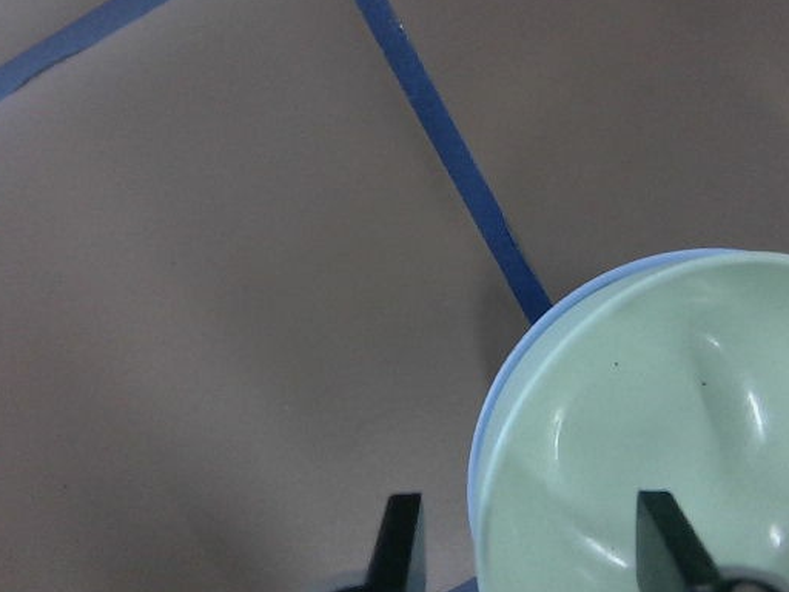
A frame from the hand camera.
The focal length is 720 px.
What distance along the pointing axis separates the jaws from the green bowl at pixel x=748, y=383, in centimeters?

About 8.0 cm along the axis.

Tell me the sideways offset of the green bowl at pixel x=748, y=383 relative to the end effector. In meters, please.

Roughly 0.078 m to the right.

